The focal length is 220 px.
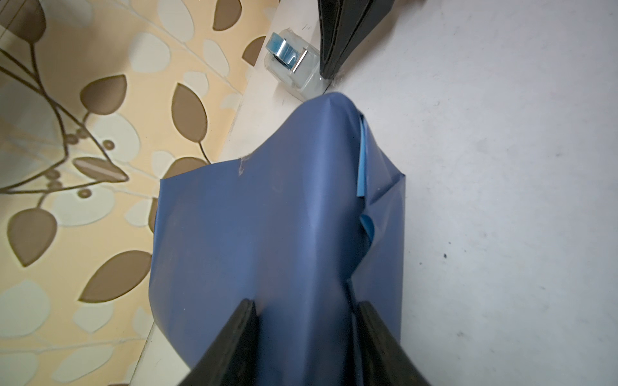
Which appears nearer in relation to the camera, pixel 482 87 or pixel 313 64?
pixel 482 87

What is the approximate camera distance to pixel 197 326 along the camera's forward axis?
12.5cm

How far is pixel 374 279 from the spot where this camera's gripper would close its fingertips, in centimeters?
3.4

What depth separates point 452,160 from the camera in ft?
0.429

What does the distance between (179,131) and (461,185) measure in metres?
0.522

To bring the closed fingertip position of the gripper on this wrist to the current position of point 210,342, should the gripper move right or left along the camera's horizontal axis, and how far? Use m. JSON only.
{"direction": "left", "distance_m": 0.050}

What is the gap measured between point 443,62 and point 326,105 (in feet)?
0.393

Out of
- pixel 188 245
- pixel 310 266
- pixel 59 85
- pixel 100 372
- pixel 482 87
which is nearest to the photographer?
pixel 310 266

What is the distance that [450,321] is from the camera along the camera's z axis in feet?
0.350

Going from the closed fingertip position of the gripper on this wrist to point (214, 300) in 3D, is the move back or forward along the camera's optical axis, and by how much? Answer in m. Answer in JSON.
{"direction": "forward", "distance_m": 0.026}

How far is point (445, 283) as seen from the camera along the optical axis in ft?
0.372

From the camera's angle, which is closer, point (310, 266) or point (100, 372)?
point (310, 266)

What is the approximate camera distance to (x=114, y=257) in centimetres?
41.0

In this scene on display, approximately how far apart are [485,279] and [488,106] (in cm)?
9.2

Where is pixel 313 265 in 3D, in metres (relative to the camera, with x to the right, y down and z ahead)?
(0.002, 0.025, 0.078)

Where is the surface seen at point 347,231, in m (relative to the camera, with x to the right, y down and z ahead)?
(0.016, 0.015, 0.088)

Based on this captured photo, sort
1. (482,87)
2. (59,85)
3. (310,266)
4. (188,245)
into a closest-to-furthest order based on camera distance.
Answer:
1. (310,266)
2. (482,87)
3. (188,245)
4. (59,85)

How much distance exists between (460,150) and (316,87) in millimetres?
176

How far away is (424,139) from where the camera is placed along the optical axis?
0.148 meters

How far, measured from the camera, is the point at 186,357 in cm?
12.4

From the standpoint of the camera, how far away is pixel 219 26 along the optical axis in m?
0.511

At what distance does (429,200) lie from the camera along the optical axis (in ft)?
0.435

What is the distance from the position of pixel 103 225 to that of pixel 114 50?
0.996 feet

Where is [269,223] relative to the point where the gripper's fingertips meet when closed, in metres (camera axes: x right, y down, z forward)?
(-0.018, -0.037, 0.012)

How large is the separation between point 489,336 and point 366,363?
0.204ft

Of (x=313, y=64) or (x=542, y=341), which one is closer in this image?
(x=542, y=341)

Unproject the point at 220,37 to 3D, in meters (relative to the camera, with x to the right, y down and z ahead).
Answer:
(-0.211, -0.349, 0.514)
